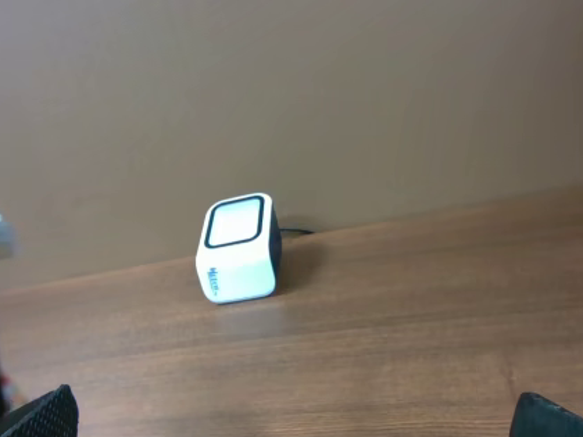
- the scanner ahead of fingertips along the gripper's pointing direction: 39 centimetres
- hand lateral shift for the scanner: 6 centimetres to the left
